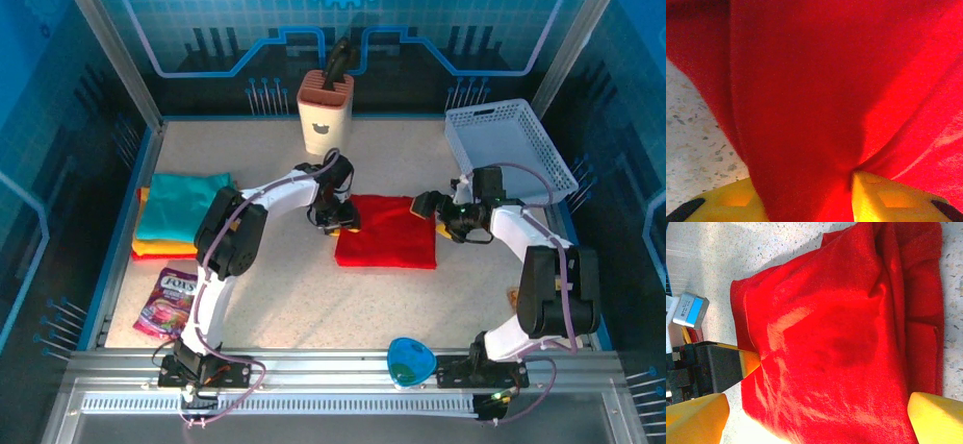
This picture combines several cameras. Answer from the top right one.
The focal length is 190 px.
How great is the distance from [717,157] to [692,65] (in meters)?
0.037

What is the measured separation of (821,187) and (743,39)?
63 millimetres

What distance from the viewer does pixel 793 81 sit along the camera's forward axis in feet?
0.213

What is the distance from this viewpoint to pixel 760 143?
6.7 centimetres

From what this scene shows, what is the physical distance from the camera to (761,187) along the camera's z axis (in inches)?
2.80

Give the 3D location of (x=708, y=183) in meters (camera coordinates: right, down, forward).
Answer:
(-0.044, 0.030, 0.078)

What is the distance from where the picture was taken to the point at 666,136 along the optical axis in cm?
6.3

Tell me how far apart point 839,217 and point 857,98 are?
0.202 feet

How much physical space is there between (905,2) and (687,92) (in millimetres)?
77

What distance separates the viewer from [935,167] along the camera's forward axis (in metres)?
0.097

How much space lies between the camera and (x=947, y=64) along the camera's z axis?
0.075 meters

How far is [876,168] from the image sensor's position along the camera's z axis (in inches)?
3.40

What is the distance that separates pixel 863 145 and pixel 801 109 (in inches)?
1.23

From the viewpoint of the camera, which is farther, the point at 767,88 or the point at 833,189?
the point at 833,189

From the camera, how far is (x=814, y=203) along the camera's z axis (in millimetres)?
80

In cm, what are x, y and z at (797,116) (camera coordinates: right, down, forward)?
(-0.6, 0.2, 7.0)

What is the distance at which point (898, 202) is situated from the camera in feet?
0.231

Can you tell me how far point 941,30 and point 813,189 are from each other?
0.258 ft

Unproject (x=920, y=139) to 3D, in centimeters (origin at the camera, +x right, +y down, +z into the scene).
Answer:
(4.7, 1.3, 8.5)
